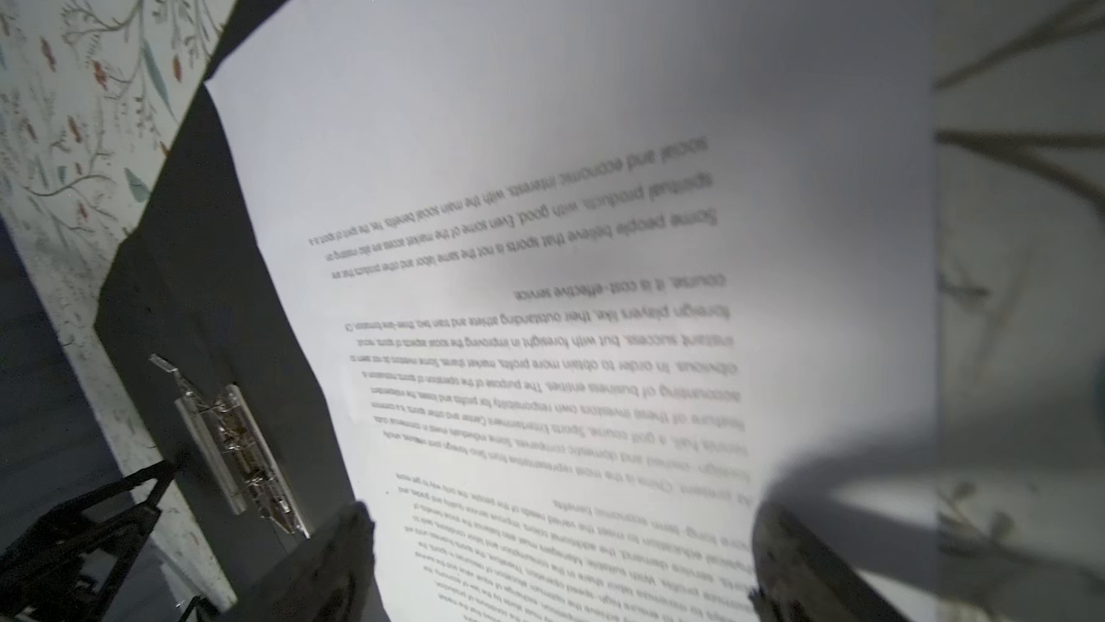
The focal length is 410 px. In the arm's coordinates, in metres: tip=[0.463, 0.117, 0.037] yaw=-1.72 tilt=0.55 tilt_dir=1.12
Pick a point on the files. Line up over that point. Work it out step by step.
Files: pixel (602, 189)
Spot straight below the gripper: (607, 461)
Gap right in the picture ~ -0.002 m
Gap up in the picture ~ 0.069 m
Picture right, in the arm's axes = (cos(yaw), sin(yaw)) = (cos(-1.72), sin(-1.72)) = (-0.149, -0.989)
Picture up, in the arm's axes = (-sin(yaw), cos(yaw)) = (0.989, -0.149)
Move = gap right * picture right + gap up * picture up = -0.002 * (-0.149, -0.989) + 0.069 * (0.989, -0.149) = (0.069, -0.008) m
New position = tip + move = (0.463, 0.117) + (0.069, -0.008) = (0.532, 0.109) m
Length of the move = sqrt(0.069**2 + (-0.008)**2) = 0.069 m
Lined up already (within 0.02 m)? 0.069 >= 0.02, so no
